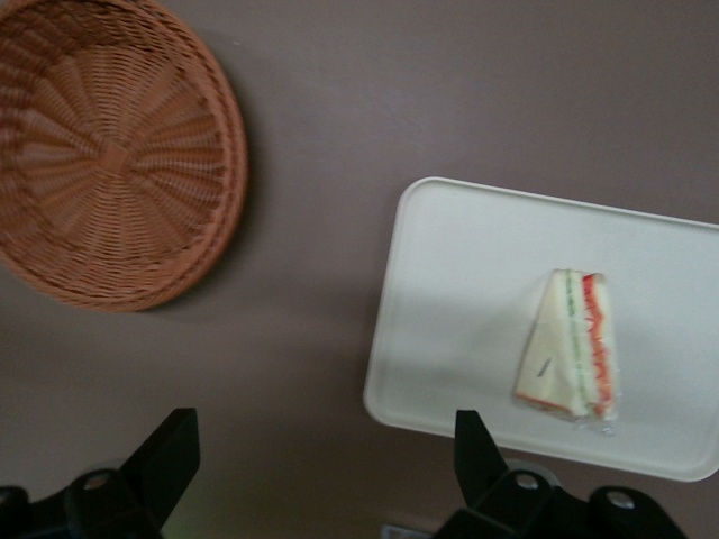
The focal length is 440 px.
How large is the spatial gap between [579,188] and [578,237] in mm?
47

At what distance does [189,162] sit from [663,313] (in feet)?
1.615

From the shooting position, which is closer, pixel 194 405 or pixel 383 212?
pixel 383 212

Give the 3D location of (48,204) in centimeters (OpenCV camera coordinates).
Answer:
(-32.6, -7.3, 45.0)

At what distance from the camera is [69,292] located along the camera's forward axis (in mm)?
428

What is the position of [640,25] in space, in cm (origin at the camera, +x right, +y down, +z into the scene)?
(24.7, -22.3, 38.6)

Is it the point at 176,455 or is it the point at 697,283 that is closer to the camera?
the point at 176,455

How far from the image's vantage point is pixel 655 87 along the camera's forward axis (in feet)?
1.292

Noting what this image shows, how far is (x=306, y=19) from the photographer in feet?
1.340

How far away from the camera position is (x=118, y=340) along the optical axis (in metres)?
0.487

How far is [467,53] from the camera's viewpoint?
0.402 metres

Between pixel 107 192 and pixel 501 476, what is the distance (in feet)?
1.533

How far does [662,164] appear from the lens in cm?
40.5

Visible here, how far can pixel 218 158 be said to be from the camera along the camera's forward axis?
0.424 metres

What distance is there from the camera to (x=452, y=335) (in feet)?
1.482

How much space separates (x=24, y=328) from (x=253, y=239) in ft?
0.963
